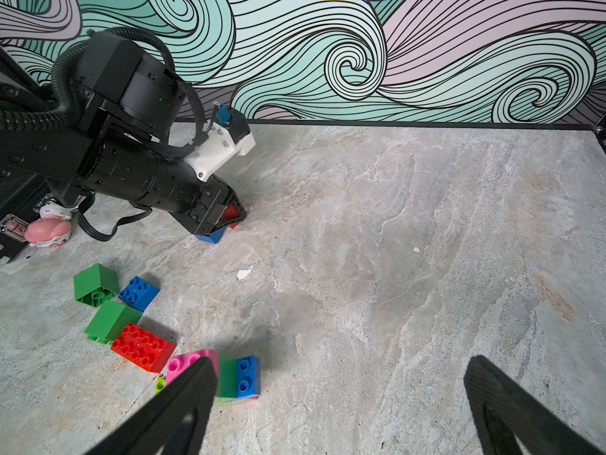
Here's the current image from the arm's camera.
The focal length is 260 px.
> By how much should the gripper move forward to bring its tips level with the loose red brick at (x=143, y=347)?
approx. 14.7 centimeters
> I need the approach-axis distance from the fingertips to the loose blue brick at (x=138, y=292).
approx. 20.1 centimeters
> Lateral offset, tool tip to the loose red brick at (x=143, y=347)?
23.0 centimeters left
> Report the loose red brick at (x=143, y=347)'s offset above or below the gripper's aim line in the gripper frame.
16.9 centimeters down
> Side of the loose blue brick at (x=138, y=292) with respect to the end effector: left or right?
left
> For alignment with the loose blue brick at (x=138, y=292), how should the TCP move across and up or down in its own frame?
26.2 centimeters left and 13.9 centimeters down
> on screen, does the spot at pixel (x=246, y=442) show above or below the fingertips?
below
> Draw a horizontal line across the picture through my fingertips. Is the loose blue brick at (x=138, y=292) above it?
yes
